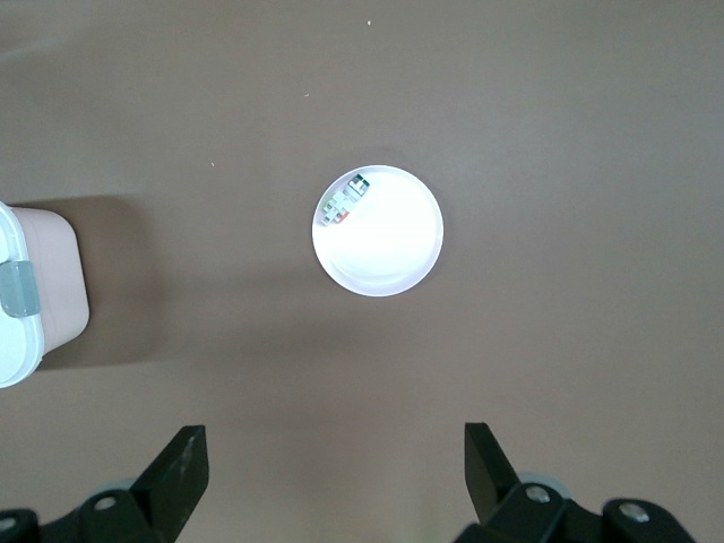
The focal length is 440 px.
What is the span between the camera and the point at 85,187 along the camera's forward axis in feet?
2.109

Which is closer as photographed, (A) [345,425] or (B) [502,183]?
(B) [502,183]

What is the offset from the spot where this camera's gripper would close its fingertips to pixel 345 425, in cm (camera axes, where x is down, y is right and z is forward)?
(17.7, -1.9, 51.4)

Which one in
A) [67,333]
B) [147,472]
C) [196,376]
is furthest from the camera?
[196,376]

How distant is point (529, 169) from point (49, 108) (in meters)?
0.698

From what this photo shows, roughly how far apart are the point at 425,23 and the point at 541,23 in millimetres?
156

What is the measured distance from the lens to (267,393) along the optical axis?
676mm

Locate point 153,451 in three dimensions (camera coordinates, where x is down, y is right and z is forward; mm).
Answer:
(287, -339, 697)

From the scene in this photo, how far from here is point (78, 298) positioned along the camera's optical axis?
0.632 m

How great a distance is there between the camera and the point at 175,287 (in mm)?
659

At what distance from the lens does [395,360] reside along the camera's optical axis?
0.661 meters

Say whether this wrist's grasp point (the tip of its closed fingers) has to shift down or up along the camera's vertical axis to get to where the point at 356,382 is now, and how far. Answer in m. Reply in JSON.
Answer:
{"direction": "down", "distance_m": 0.107}

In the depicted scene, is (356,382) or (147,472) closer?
(147,472)

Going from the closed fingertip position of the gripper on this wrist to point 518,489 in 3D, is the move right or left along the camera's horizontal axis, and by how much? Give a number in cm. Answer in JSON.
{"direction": "right", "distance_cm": 4.8}

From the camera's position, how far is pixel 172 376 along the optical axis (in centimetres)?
67.8

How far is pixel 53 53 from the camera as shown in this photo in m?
0.619

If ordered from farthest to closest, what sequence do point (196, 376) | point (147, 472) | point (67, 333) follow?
1. point (196, 376)
2. point (67, 333)
3. point (147, 472)

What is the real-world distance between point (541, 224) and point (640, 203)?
14.3cm

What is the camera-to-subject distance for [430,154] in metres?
0.619

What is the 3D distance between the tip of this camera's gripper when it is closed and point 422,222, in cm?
48.8

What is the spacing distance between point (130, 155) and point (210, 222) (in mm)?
151

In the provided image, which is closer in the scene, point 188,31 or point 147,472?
point 147,472

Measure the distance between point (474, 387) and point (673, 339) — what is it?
30.1 cm

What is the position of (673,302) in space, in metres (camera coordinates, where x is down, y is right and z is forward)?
(0.043, 0.451, 0.634)

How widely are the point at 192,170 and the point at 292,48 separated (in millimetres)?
223

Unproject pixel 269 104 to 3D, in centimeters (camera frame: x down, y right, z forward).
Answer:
(-23.9, -13.4, 61.8)

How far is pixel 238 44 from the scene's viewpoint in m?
0.608
